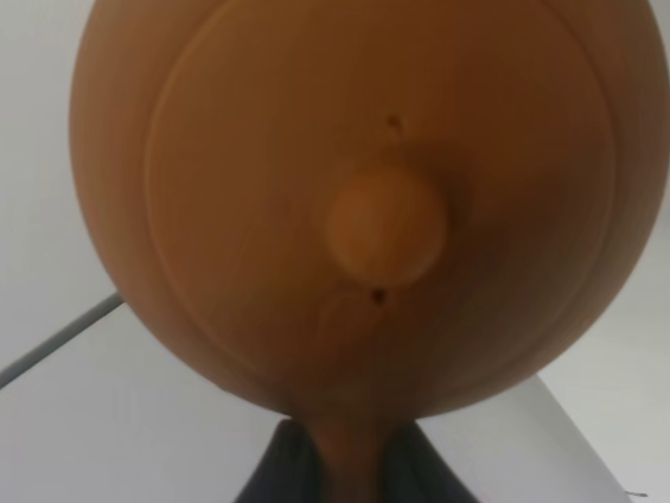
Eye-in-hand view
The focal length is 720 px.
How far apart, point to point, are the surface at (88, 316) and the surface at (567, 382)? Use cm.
About 19.2 centimetres
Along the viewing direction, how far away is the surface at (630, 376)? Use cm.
About 26.3 centimetres
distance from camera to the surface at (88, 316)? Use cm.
About 25.4 centimetres
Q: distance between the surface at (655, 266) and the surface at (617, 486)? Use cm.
About 15.2 centimetres
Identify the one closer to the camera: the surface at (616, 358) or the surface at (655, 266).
The surface at (655, 266)
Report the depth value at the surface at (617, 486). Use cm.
About 32.4 centimetres
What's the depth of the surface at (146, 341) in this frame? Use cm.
About 26.5 centimetres
